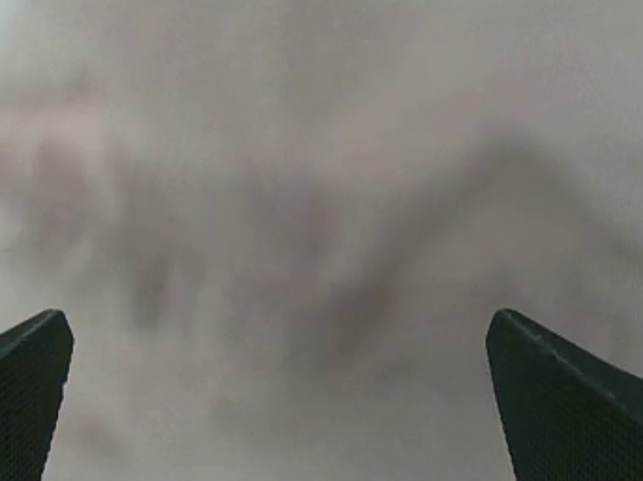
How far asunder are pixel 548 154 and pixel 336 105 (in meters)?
0.046

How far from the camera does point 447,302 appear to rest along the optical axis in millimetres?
167

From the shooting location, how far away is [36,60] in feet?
0.559

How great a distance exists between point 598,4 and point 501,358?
74mm

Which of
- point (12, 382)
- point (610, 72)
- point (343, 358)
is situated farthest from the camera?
point (343, 358)

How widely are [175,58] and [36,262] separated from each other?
0.205 ft

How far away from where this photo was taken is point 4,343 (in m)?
0.118

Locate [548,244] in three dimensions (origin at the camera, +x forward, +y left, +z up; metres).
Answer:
(0.161, -0.049, -0.001)

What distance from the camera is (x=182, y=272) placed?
175 mm

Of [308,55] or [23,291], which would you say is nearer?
[308,55]

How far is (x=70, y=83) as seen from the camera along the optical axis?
170 millimetres

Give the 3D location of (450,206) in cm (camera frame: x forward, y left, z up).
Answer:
(16.3, -2.8, 0.7)

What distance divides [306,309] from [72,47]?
3.23 inches

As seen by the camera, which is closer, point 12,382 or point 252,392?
point 12,382

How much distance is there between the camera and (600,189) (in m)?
0.157

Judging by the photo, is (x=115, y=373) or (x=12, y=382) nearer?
(x=12, y=382)

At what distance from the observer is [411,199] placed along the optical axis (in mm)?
164

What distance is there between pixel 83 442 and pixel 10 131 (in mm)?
82

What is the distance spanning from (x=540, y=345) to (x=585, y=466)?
0.024 meters

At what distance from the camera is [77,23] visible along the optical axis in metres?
0.167

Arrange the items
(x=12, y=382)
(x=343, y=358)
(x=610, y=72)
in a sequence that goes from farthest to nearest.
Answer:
(x=343, y=358) → (x=610, y=72) → (x=12, y=382)

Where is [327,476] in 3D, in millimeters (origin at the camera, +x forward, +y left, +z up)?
(180, -1, -57)

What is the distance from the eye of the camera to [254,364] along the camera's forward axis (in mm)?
177
